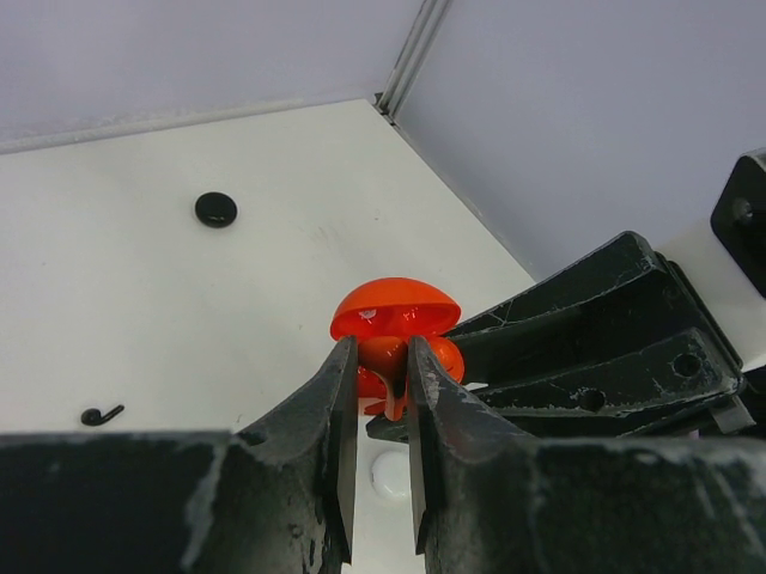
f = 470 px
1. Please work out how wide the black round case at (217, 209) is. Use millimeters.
I'd estimate 47 millimeters.
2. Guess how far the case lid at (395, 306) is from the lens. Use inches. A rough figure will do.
Roughly 6 inches.
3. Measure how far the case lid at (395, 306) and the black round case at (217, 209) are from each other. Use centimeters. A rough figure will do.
It's about 47 centimeters.
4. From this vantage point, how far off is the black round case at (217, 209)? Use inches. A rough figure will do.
Close to 22 inches.
